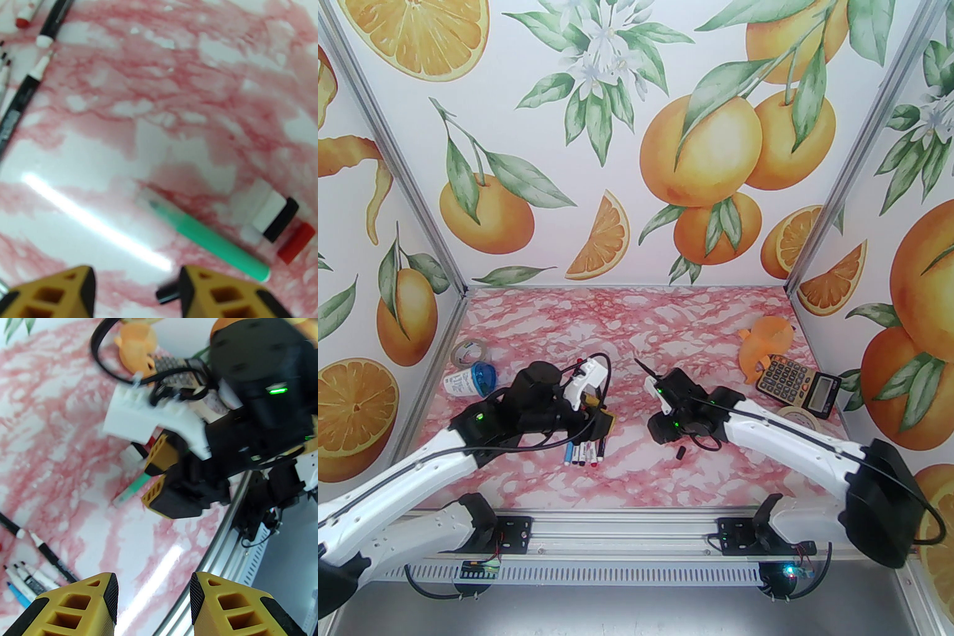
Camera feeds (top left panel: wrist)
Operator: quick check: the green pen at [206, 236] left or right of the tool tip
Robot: right
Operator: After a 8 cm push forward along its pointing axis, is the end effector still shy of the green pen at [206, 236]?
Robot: no
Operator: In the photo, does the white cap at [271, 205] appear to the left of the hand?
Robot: no
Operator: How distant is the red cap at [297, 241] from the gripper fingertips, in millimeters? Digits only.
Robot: 141
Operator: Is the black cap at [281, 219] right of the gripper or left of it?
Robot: right
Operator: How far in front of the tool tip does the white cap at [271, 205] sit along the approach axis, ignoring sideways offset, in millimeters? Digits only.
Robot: 59
